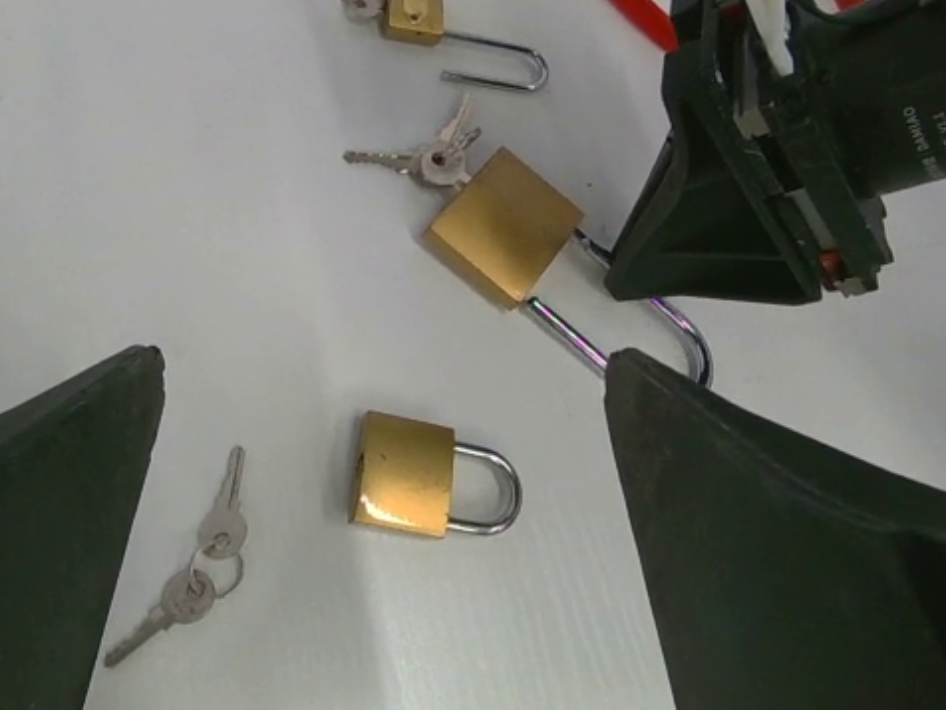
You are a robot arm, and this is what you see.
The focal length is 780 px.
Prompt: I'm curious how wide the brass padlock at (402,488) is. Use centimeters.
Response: 3.5

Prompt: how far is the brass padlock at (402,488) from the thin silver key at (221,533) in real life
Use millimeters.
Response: 57

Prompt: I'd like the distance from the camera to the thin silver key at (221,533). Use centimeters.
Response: 23.6

